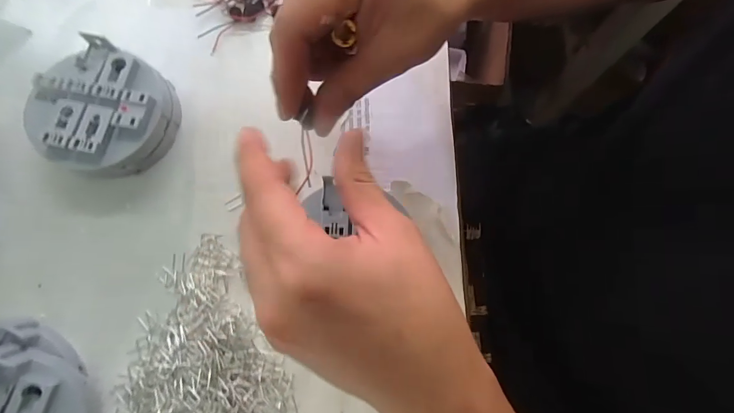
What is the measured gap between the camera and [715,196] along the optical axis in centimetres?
31.8

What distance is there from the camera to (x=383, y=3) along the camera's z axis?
0.188 meters

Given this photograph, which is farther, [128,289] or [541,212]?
[541,212]

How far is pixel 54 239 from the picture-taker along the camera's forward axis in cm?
30.4

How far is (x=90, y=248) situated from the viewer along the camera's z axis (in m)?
0.304

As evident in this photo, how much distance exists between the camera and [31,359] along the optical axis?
255 mm

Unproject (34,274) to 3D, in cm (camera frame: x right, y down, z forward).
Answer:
(-26.1, 5.3, 29.6)

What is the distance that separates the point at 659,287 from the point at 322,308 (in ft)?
1.084

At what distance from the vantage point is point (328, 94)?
21.4cm

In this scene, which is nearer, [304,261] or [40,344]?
[304,261]

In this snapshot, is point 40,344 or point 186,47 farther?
point 186,47

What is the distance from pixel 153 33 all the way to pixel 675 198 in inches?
19.22

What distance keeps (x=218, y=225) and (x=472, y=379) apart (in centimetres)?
22.9

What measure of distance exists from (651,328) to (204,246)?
0.376 meters

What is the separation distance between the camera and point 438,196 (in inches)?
12.28

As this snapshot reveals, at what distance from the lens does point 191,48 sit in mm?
338

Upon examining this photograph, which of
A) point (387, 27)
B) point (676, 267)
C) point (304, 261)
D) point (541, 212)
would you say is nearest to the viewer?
point (304, 261)

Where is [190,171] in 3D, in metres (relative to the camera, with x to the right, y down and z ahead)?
(-0.150, -0.030, 0.320)

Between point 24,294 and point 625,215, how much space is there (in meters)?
0.514

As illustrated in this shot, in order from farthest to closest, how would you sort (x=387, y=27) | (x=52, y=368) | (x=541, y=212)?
(x=541, y=212), (x=52, y=368), (x=387, y=27)

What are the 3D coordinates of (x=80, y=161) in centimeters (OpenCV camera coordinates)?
(-21.4, -3.4, 28.2)

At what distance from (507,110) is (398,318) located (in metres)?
0.491

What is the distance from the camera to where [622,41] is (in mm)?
589
